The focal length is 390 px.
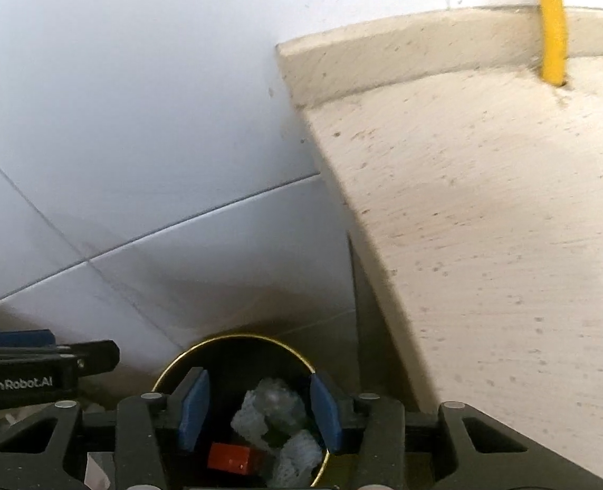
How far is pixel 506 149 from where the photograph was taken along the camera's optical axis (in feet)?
0.63

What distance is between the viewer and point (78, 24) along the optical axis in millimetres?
169

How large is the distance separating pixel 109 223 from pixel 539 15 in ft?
1.21

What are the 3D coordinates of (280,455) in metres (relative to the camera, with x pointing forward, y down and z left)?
(0.509, 0.301, 0.025)

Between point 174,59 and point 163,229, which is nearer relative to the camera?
point 174,59

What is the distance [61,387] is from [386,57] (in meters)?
0.25

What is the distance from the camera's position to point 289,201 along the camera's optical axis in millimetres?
324

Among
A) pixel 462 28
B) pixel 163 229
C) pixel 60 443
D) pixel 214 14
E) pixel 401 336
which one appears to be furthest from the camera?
pixel 163 229

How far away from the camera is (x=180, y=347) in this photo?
46.4 cm

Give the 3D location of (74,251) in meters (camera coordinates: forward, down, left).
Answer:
(0.295, 0.001, 0.191)

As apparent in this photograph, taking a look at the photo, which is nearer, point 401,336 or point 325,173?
point 401,336

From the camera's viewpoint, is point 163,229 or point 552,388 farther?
point 163,229

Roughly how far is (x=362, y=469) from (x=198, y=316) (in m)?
0.38

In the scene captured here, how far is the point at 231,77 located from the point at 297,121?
0.192 feet

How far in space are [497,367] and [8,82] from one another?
290 millimetres

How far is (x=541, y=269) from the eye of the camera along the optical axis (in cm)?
14.9

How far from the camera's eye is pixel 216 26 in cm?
19.9

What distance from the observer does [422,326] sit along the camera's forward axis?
14.6 cm

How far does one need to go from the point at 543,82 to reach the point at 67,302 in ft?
1.49

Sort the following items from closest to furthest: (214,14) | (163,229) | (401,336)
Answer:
(401,336) < (214,14) < (163,229)

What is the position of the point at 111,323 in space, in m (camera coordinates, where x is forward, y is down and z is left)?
(0.387, 0.082, 0.206)

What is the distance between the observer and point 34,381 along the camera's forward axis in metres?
0.12

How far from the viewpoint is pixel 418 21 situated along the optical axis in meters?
0.21
